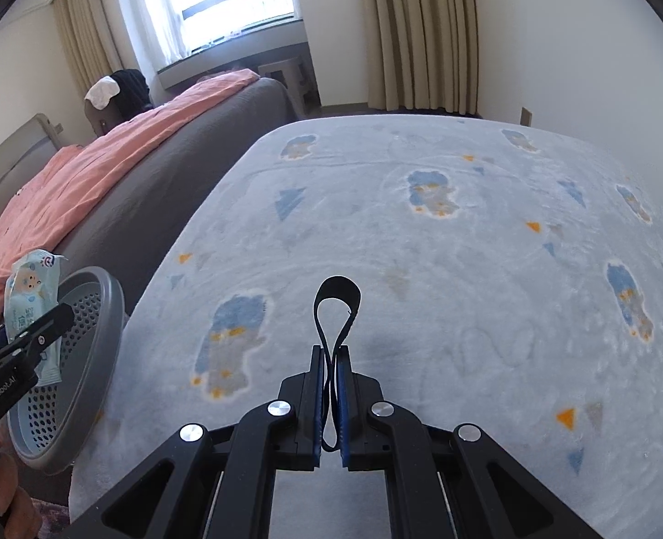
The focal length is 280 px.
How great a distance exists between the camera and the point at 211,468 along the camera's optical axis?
55mm

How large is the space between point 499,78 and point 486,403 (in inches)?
60.86

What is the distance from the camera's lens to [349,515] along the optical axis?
10.2cm

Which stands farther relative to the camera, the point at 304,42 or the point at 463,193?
the point at 304,42

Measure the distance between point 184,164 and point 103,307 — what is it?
0.44m

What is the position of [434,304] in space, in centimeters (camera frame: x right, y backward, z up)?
(6.9, -17.9, -2.3)

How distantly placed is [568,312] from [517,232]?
87 millimetres

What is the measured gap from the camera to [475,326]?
163 millimetres

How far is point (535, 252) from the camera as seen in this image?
7.57 inches

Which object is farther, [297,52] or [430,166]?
[297,52]

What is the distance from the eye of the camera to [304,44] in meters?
1.55

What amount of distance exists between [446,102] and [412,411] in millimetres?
1851

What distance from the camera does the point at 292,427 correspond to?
0.07m

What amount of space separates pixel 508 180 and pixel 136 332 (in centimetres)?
41.1

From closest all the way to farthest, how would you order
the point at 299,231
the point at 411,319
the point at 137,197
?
the point at 411,319, the point at 299,231, the point at 137,197

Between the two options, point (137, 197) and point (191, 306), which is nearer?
point (191, 306)

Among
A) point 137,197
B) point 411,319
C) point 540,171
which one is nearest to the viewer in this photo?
point 411,319

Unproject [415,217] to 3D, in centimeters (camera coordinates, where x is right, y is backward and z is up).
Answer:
(7.5, -23.9, 4.7)

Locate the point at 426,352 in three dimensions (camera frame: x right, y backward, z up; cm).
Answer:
(5.8, -15.8, -5.0)

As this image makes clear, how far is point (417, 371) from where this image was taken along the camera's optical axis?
0.497ft

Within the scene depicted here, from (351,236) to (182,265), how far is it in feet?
0.54

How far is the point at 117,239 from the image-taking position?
0.39 metres

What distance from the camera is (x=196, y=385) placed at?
6.46 inches
